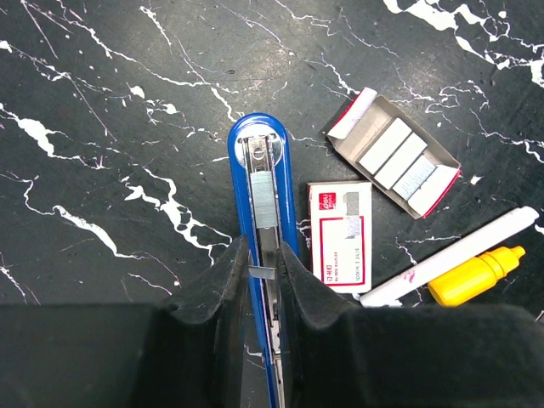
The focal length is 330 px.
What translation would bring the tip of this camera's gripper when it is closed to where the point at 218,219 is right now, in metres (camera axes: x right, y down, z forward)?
(-0.028, -0.010, 0.065)

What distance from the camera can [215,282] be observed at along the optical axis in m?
0.094

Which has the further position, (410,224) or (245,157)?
(410,224)

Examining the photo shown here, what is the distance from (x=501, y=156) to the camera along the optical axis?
209mm

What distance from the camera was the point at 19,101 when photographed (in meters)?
0.202

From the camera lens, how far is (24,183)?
0.210m

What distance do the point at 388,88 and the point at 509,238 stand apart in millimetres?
127

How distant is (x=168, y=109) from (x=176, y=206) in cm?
6.0

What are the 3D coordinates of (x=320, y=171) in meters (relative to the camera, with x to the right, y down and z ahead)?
(0.035, -0.022, 0.210)

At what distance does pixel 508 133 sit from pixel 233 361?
0.221 metres

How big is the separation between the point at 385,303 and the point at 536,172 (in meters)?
0.128

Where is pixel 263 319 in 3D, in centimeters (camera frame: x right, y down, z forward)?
(-0.2, 6.8, 20.1)

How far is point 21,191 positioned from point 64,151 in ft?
0.128

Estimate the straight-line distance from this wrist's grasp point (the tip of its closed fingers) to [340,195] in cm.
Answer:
7.0

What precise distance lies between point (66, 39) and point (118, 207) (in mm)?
105

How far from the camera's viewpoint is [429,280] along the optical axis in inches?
8.33

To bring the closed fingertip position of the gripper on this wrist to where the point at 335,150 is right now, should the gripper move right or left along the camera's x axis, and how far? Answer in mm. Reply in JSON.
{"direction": "right", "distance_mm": 45}

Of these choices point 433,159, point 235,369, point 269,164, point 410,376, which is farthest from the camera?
point 433,159

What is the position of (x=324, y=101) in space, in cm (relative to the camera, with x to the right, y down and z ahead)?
(3.6, -6.4, 20.3)

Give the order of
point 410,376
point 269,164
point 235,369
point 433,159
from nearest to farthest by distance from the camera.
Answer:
point 410,376 → point 235,369 → point 269,164 → point 433,159

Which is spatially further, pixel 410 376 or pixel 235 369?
pixel 235 369

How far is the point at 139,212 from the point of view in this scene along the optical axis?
8.39 inches

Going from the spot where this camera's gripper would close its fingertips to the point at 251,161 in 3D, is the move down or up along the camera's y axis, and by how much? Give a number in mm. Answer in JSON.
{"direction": "up", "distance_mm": 43}

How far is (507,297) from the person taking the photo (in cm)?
22.4

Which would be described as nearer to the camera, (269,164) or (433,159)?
(269,164)

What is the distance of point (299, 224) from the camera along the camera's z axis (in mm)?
215

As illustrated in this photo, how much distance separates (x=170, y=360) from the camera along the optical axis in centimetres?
4.1
